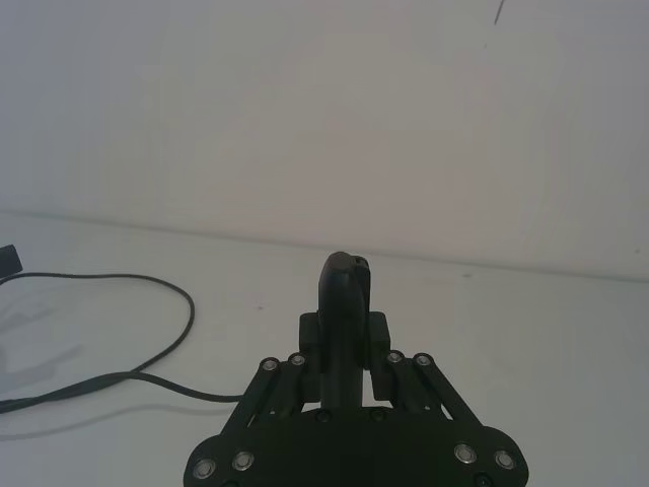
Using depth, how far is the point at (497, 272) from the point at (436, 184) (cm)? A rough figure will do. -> I get 13 cm.
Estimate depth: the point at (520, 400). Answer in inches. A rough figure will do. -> Around 12 in.
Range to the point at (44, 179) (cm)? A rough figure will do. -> The point at (44, 179) sits about 61 cm away.
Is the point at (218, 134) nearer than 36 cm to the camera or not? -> No
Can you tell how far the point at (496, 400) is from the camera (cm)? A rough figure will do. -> Depth: 31 cm.
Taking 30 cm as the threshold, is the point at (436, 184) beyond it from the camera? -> Yes
